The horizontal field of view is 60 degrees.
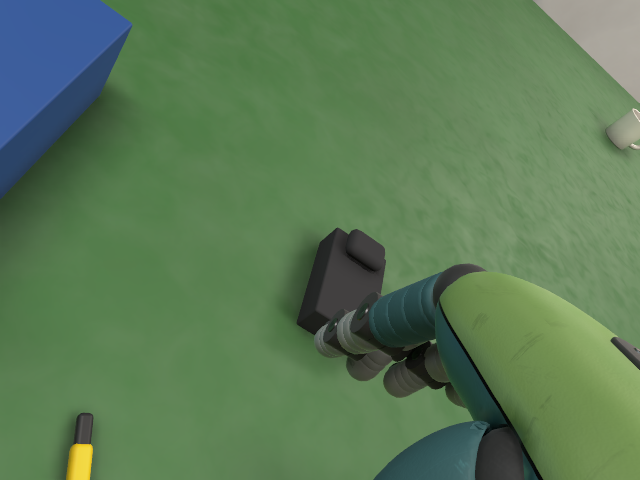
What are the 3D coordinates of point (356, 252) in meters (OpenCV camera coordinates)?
(0.032, 0.011, 0.488)

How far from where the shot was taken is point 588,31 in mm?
2264

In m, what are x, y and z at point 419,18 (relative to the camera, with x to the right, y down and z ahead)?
(0.179, -0.399, 0.997)

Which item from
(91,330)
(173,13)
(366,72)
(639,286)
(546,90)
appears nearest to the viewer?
(91,330)

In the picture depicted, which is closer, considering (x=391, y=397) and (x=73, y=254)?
(x=73, y=254)

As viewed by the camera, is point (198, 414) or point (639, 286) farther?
point (639, 286)

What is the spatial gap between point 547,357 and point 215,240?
1.249 ft

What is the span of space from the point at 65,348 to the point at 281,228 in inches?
8.69

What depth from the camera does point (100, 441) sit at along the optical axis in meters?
0.33

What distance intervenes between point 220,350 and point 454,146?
534 mm

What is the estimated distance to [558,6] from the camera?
87.47 inches

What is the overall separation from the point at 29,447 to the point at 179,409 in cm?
9.0

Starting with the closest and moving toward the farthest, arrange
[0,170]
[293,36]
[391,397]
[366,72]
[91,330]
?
[0,170] → [91,330] → [391,397] → [293,36] → [366,72]

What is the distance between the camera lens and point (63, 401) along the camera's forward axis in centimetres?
32.6

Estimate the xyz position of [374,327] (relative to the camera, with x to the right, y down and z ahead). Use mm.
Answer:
(17, 27, 173)

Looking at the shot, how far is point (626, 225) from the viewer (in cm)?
108.4

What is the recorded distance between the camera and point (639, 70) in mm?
2330

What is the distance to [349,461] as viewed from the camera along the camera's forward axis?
0.42 metres

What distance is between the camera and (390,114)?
29.37 inches

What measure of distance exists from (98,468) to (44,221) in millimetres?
166

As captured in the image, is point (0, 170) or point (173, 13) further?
point (173, 13)

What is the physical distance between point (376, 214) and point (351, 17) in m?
0.38

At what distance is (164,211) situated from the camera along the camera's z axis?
0.44m
